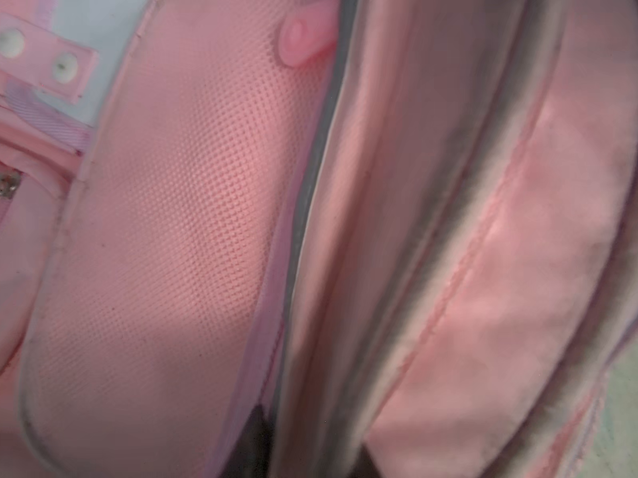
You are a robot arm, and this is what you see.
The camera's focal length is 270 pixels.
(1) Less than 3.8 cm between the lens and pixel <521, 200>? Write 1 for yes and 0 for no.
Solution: 0
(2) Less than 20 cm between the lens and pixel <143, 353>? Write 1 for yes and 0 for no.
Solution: 1
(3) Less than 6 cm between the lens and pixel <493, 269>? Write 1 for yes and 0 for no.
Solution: 0
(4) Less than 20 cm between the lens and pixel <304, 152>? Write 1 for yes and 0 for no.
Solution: 1
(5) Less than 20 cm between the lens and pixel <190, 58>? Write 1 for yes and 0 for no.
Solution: 1
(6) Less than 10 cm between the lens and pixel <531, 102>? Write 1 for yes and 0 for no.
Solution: 1
